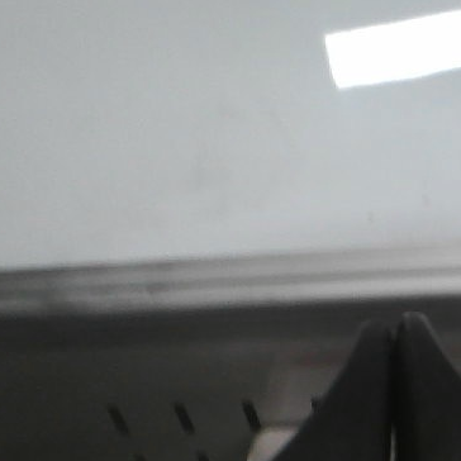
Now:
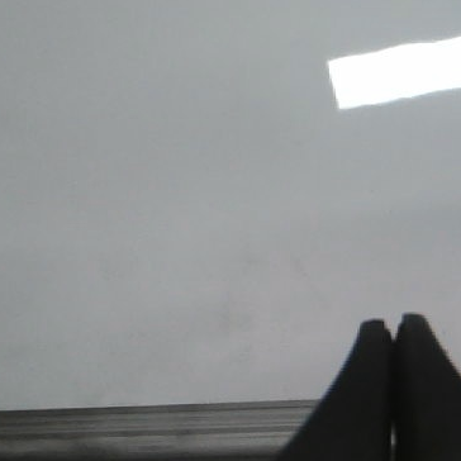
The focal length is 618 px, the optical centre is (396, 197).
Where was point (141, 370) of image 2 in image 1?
[112, 230]
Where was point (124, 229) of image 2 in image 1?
[95, 94]
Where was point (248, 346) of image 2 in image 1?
[222, 204]
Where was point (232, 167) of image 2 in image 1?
[205, 30]
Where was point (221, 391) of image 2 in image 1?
[194, 249]
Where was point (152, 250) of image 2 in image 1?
[123, 113]
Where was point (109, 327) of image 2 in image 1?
[79, 189]
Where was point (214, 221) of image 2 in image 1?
[187, 83]
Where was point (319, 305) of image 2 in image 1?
[295, 163]
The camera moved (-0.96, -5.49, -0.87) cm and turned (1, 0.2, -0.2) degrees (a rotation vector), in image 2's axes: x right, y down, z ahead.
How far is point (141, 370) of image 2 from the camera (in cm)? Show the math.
Same point in image 1: (112, 230)
Lens distortion: small
Without the rotation = (112, 230) rotated by (-1, -0.2, 0.2) degrees = (109, 240)
Disparity in y = 240 − 370 = -130 px
Pixels from centre = 240 − 197 = 43 px
Depth = (focal length × move down − pixels from centre × move ahead) / disparity = (618 × (-5.49) − 43 × (-0.87)) / (-130) = (-3392.82 − (-37.41)) / (-130) = -3355.41 / (-130) = 25.8 cm
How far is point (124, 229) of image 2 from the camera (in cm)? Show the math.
Same point in image 1: (95, 94)
Lens distortion: small
Without the rotation = (95, 94) rotated by (-1, -0.2, 0.2) degrees = (94, 104)
Disparity in y = 104 − 229 = -125 px
Pixels from centre = 104 − 197 = -93 px
Depth = (focal length × move down − pixels from centre × move ahead) / disparity = (618 × (-5.49) − (-93) × (-0.87)) / (-125) = (-3392.82 − 80.91) / (-125) = -3473.73 / (-125) = 27.8 cm
